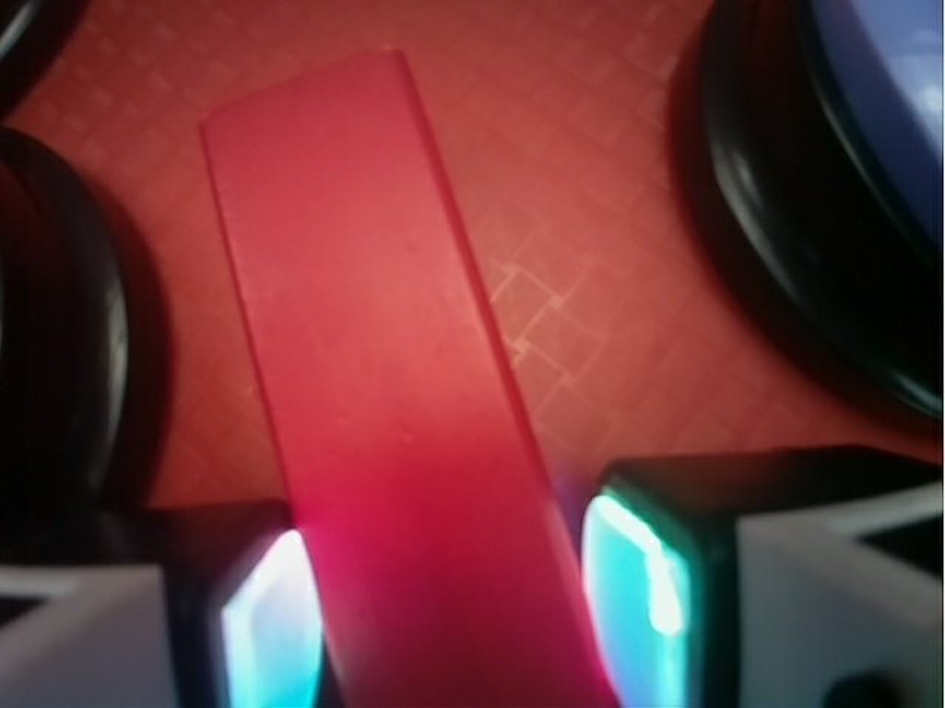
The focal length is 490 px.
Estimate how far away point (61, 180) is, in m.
0.064
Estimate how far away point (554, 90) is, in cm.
7.5
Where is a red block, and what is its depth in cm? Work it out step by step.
Position in the image: (400, 415)
Endpoints: (275, 438), (510, 374)
Span in pixels = sqrt((510 - 275)^2 + (438 - 374)^2) = 244 px
Physical span ≈ 2.8 cm
Distance = focal length * physical span / span in pixels = 490 * 2.8 / 244 = 5.6 cm
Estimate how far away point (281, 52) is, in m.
0.079
